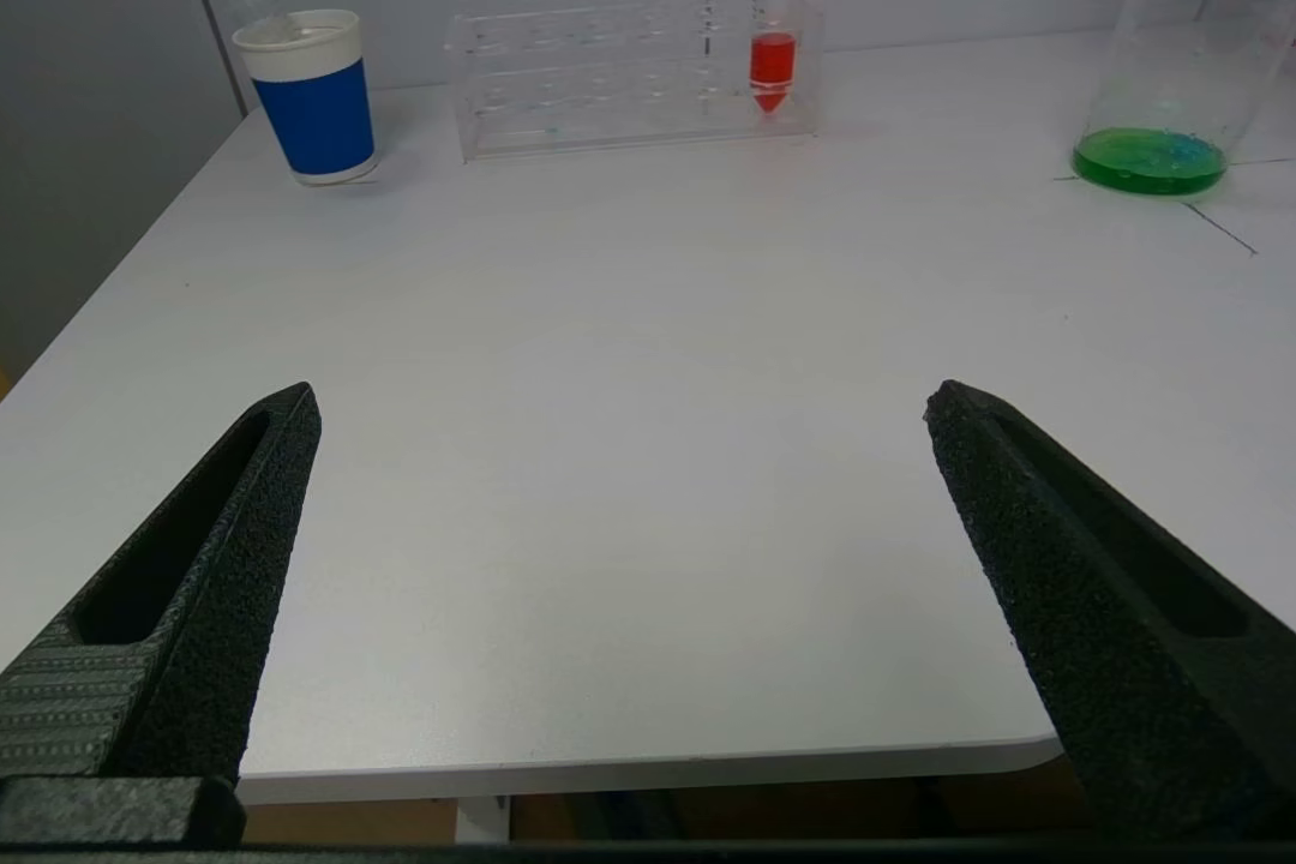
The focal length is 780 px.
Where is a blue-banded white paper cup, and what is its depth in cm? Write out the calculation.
Location: (304, 61)
Endpoints: (262, 104), (366, 91)
Size in the image = √((366 − 262)² + (104 − 91)²) = 105 px
Physical size ≈ 6.6 cm
Distance = focal length × physical size / size in the image = 780 × 6.6 / 105 = 49.0 cm
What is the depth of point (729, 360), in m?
0.345
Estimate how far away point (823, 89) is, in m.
0.598
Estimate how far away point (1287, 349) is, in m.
0.319
